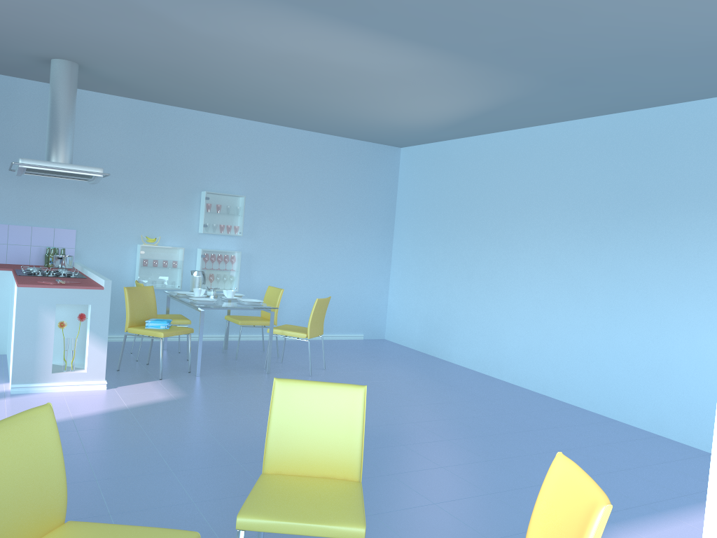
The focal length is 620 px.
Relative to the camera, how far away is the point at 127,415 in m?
3.96

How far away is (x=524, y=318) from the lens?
5.87 metres

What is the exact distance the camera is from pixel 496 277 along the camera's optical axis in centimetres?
625

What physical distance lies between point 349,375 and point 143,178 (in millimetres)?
2967

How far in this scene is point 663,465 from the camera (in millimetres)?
3862

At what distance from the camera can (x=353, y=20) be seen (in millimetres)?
3600

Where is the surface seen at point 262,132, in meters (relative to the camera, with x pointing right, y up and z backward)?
(-1.10, 1.56, -7.08)

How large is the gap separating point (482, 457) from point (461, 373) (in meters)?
2.58

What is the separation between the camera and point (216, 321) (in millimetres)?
6971

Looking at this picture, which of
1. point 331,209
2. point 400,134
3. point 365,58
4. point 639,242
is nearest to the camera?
point 365,58

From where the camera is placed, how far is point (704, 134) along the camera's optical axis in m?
4.57

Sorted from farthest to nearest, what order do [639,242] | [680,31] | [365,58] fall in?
1. [639,242]
2. [365,58]
3. [680,31]

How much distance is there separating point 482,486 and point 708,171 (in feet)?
9.54

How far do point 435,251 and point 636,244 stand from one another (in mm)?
2677

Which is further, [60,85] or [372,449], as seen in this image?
[60,85]

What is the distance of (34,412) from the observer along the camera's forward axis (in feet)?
5.48

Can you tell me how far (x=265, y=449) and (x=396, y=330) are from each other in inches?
226

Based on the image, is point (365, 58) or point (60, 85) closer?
point (365, 58)

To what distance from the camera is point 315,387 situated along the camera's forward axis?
2.28 metres

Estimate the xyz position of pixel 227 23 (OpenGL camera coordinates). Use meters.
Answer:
(-0.80, 1.51, -3.83)

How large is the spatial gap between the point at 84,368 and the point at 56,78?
2.36 meters

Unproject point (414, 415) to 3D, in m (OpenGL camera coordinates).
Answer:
(0.41, -1.07, -4.55)
